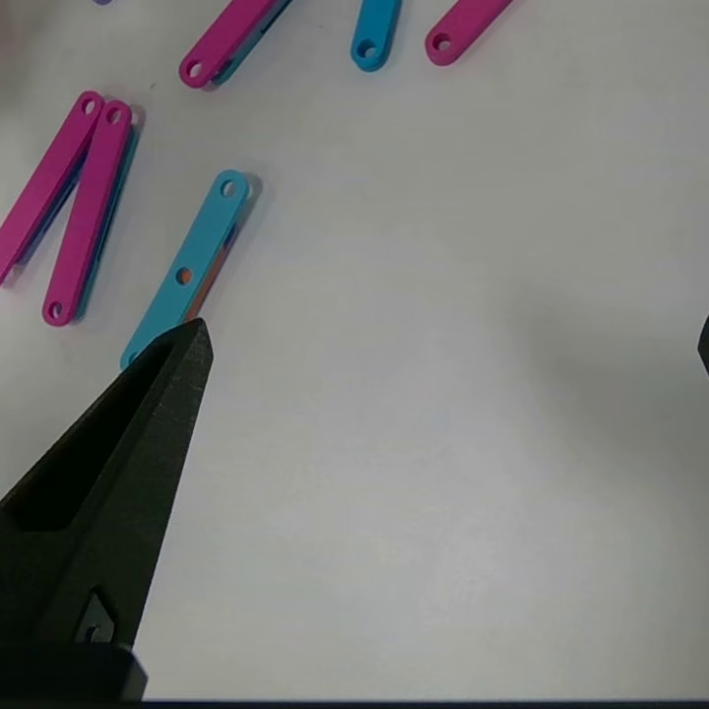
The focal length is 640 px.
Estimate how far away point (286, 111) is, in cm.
33.4
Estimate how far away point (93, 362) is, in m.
0.349
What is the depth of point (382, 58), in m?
0.318
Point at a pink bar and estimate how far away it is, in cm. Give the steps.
Location: (106, 154)
Edge pixels: (56, 326), (120, 102)
Size in pixels = √((120 - 56)² + (326 - 102)²) = 233 px
True size ≈ 12.9 cm
Distance = focal length · true size / size in pixels = 640 · 12.9 / 233 = 35.4 cm
